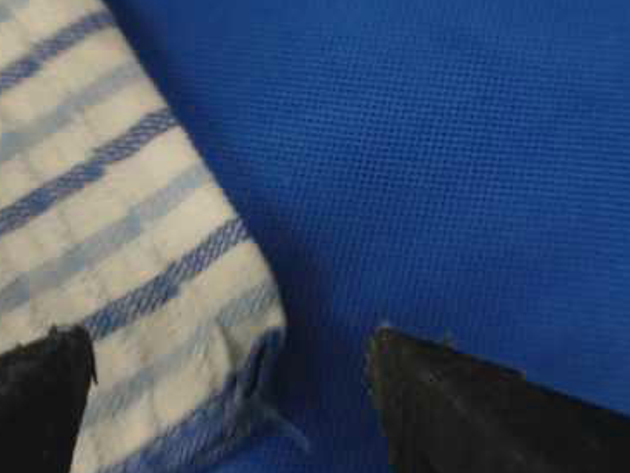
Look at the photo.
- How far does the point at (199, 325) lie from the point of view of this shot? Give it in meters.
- 0.207 m
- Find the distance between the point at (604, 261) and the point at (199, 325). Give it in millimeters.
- 79 mm
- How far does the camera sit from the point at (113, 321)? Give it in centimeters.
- 20.8 cm
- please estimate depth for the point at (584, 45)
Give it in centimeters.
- 23.9 cm
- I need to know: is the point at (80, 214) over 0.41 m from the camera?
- no
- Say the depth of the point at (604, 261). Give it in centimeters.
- 22.2 cm
